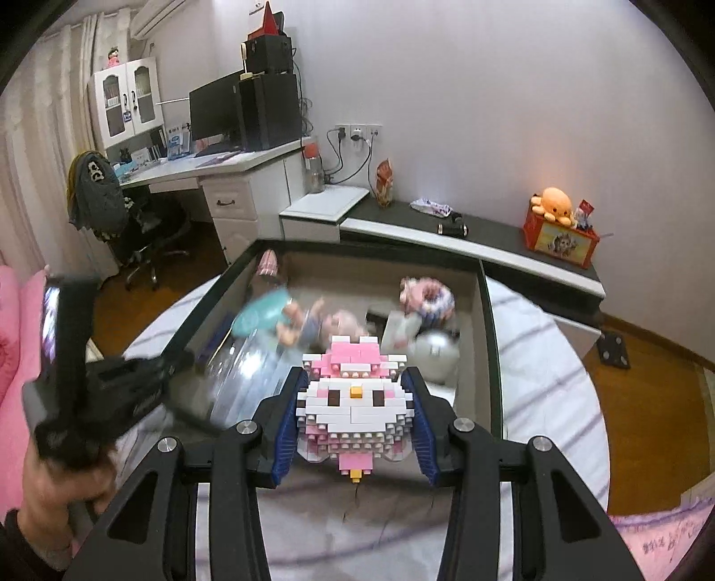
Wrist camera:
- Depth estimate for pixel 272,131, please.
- Approx. 101.5 cm
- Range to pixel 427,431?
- Approx. 7.6 cm
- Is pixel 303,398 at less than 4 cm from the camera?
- No
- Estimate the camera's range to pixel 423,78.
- Approx. 85.0 cm
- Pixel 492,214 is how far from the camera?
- Approx. 113.9 cm
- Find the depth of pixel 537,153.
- Approx. 85.7 cm
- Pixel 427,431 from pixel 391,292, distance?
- Approx. 25.5 cm
